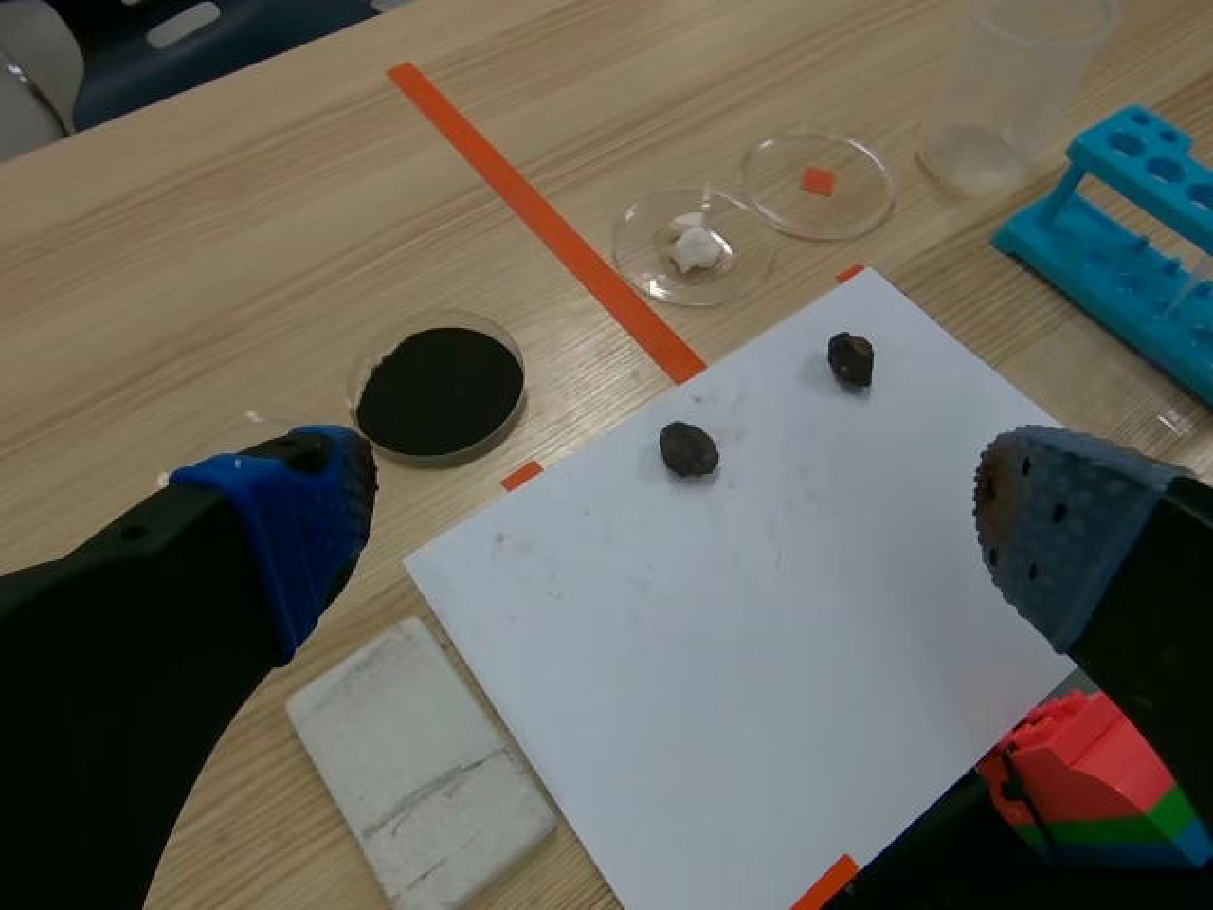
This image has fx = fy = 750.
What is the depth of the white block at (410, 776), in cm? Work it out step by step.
True size ≈ 6.1 cm
Edge pixels: (346, 819), (491, 723)
Apparent size = √((491 - 346)² + (819 - 723)²) = 174 px
Distance from the camera = focal length × true size / apparent size = 750 × 6.1 / 174 = 26.3 cm
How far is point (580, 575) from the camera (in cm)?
32.9
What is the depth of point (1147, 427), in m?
0.37
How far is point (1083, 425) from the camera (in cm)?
36.7
